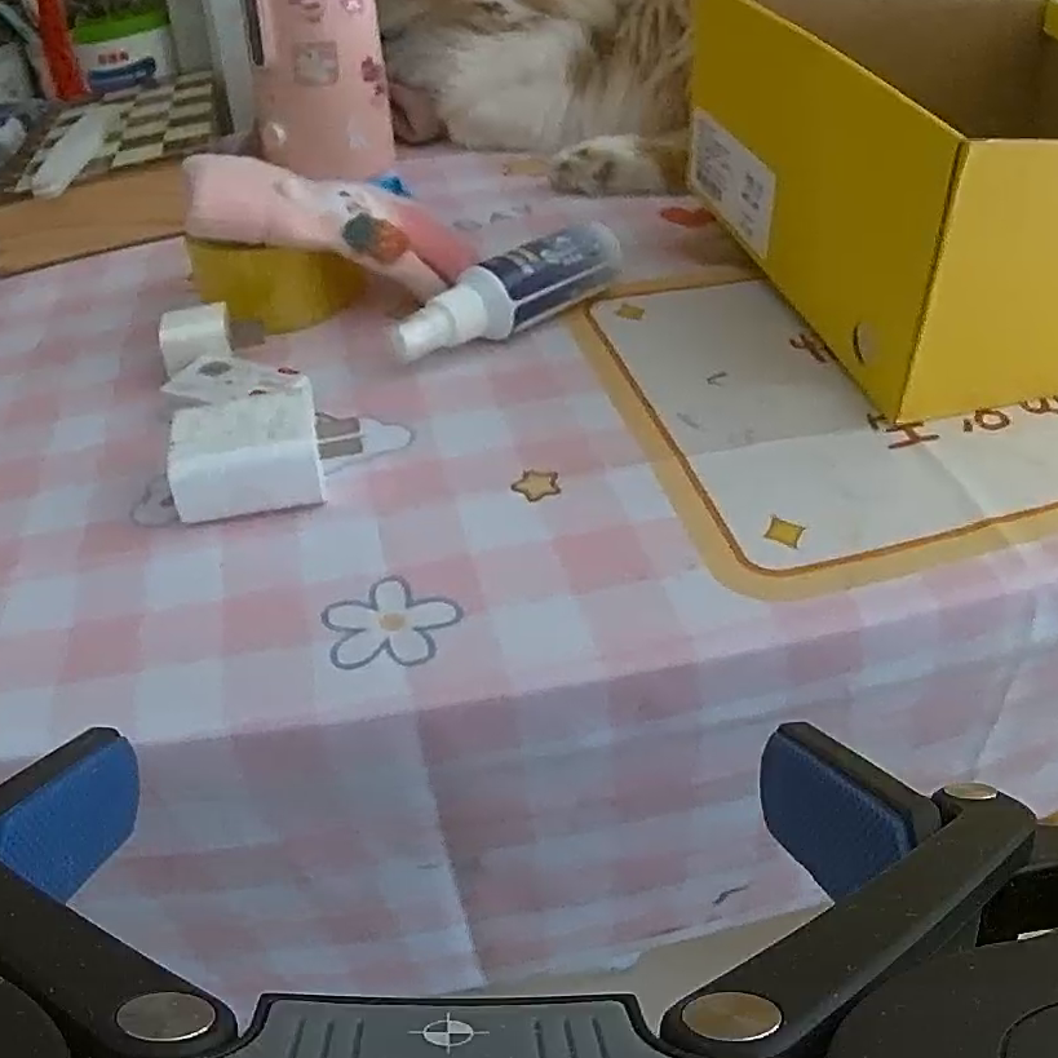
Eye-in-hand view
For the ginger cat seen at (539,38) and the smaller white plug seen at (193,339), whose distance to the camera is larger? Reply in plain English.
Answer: The ginger cat, by depth.
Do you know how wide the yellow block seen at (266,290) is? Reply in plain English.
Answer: 3.9 centimetres wide.
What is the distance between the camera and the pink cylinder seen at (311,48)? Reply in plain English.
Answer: It's 52.4 centimetres away.
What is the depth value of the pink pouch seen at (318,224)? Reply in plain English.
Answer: Approximately 39.7 centimetres.
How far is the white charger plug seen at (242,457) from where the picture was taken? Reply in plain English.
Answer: I'd say 31.3 centimetres.
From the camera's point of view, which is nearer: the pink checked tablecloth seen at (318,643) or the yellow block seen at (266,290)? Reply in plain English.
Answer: The nearer one is the pink checked tablecloth.
